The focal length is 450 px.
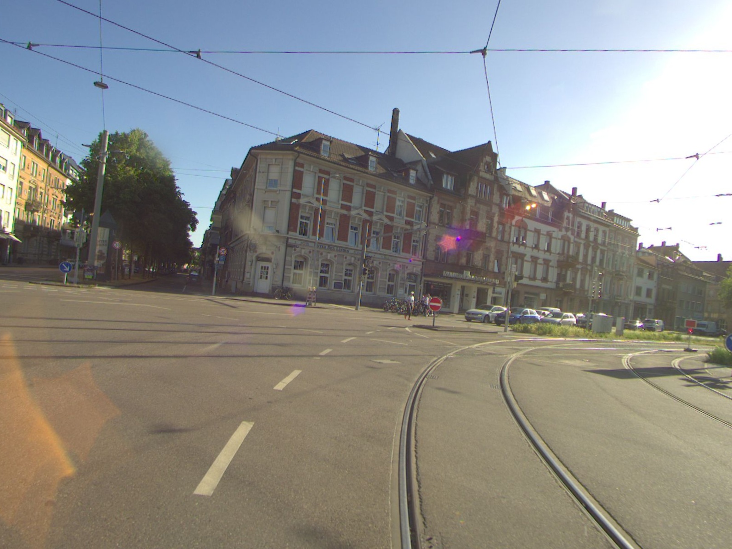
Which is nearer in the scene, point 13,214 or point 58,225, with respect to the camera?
point 13,214

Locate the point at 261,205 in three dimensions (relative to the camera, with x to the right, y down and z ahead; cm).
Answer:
(-830, -530, 3585)

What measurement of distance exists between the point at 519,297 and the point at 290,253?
104 feet

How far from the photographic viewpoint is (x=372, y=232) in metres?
40.6

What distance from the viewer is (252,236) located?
118 ft

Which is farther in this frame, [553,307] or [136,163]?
[553,307]

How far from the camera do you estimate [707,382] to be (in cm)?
1214

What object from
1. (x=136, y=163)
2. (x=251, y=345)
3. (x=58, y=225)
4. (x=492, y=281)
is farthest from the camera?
(x=58, y=225)

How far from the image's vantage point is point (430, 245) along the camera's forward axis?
45210mm

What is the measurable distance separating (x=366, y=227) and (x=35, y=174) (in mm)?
55446

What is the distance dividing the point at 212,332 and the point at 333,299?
2742cm

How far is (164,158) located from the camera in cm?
4225

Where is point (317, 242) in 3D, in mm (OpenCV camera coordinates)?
(-3418, -2144, 31514)

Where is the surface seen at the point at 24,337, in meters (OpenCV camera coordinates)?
(-5.77, 1.02, 7.47)

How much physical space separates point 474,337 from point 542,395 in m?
10.3

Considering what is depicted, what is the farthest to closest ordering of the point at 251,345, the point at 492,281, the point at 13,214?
the point at 13,214 → the point at 492,281 → the point at 251,345

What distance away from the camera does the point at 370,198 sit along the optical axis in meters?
40.4

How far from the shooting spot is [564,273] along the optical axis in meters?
61.4

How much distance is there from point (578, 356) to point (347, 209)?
26456mm

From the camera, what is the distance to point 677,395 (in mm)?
9493

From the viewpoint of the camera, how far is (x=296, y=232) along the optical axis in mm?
35914

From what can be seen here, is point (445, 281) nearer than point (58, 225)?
Yes

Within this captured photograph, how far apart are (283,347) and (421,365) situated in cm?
298
